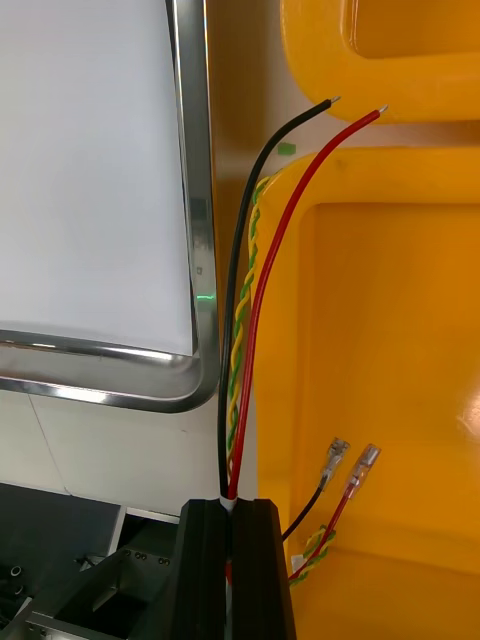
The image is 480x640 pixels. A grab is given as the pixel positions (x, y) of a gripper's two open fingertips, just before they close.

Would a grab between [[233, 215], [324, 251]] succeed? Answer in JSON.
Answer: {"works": true}

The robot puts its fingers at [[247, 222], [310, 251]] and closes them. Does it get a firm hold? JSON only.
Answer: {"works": true}

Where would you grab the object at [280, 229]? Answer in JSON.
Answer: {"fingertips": [[239, 217], [319, 250]]}

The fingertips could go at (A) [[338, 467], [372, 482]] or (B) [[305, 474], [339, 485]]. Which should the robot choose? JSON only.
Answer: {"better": "B", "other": "misses"}

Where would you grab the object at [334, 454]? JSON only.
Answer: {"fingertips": [[306, 479], [358, 460]]}

